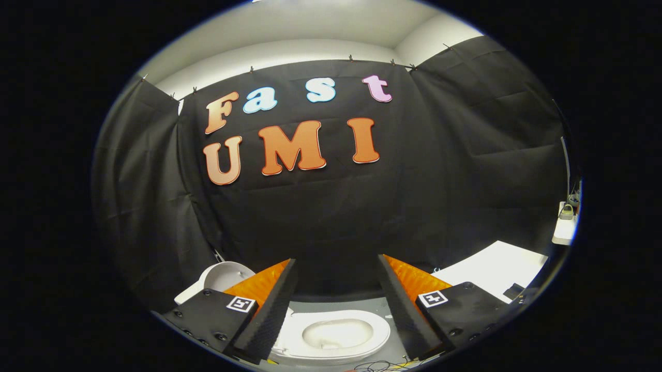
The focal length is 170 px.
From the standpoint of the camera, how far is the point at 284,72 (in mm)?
1010

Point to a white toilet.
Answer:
(310, 349)

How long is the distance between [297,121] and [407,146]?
30.47 inches

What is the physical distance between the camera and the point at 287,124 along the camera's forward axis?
0.99 metres

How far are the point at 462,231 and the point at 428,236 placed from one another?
0.29 meters

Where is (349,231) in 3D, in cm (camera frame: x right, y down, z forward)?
(8.8, 28.1, 105.4)

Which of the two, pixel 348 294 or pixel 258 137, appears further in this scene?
pixel 348 294

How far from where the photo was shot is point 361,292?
114.4 centimetres

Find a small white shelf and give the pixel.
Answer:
(565, 230)

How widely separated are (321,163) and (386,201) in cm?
48.8

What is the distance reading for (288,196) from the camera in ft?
3.31

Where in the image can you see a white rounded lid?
(222,276)

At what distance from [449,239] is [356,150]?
3.341ft

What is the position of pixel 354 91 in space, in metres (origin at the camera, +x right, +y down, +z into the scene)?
(0.136, -0.884, 1.060)

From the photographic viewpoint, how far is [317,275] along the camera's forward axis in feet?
3.63

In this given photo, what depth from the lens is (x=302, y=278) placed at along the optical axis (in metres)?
1.12

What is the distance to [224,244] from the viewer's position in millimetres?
1071

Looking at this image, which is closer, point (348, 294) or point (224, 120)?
point (224, 120)

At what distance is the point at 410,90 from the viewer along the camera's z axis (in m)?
1.10
